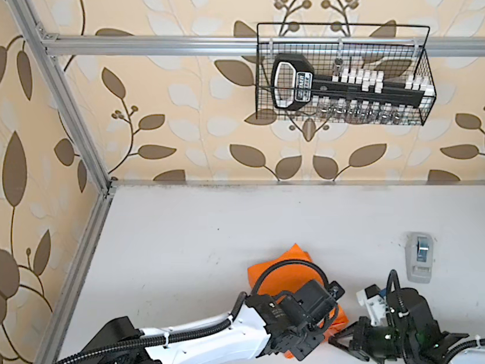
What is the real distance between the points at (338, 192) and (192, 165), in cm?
42.1
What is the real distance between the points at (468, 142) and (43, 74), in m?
1.061
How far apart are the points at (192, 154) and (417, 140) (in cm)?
61.1
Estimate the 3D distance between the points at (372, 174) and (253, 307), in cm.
74.3
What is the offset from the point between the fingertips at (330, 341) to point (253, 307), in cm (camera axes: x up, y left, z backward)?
12.0, 14.1, 26.7
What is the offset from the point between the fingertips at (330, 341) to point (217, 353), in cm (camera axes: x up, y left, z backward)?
7.9, 18.1, 35.0
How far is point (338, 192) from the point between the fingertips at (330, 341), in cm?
48.9
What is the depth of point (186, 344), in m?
0.502
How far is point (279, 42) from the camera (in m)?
0.923
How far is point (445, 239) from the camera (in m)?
1.103
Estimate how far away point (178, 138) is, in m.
1.145
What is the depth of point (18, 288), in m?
0.893
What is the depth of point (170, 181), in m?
1.253
